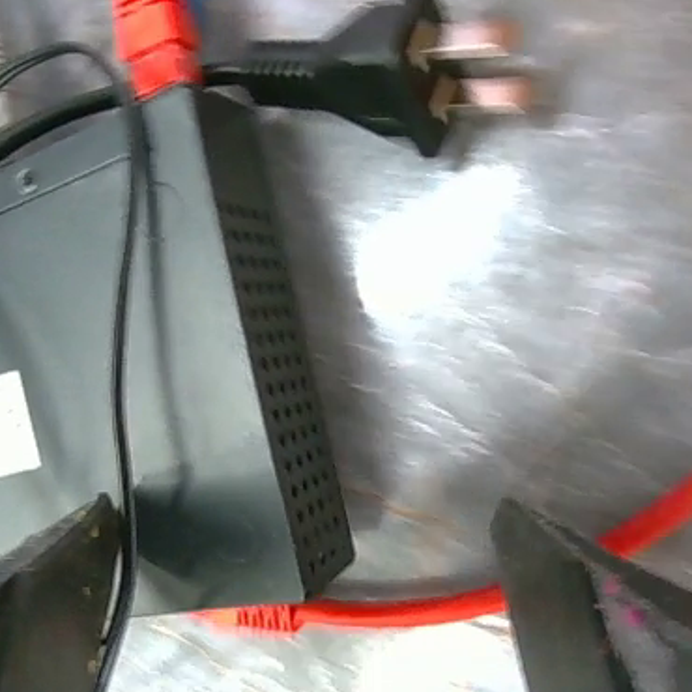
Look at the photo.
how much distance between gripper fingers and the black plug 0.09m
